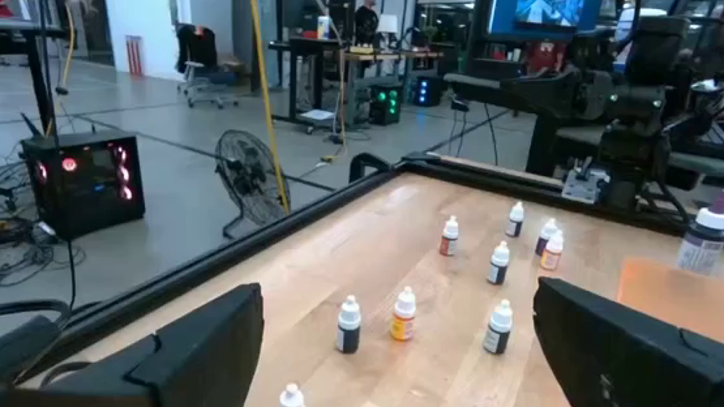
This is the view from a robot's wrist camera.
Relative to the tiny white-capped bottle at (500,260), is the camera's pointing error a rightward one?
no

If you covered the right half of this photo with your hand, would most of the tiny white-capped bottle at (500,260) still be visible?
no

